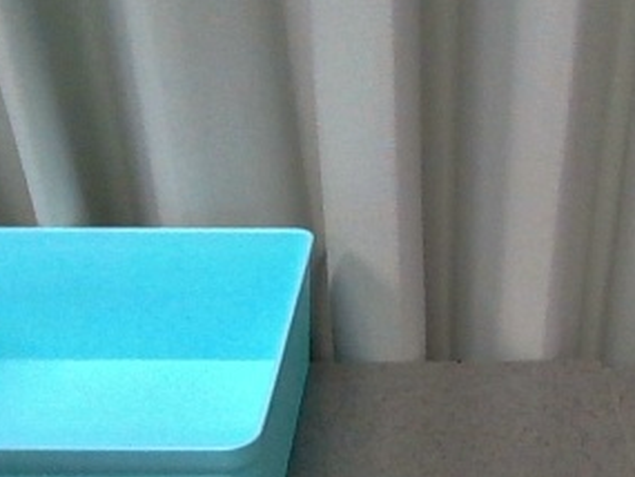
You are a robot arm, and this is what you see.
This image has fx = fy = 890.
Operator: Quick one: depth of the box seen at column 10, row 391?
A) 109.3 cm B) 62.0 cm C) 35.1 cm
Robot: B
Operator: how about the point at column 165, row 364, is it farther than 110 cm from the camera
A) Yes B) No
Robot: B
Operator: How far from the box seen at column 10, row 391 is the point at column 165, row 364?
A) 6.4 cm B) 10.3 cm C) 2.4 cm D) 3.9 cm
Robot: B
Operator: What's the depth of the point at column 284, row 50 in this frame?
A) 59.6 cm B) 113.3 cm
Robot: A
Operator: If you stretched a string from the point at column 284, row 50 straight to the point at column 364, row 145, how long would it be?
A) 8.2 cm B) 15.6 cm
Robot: A
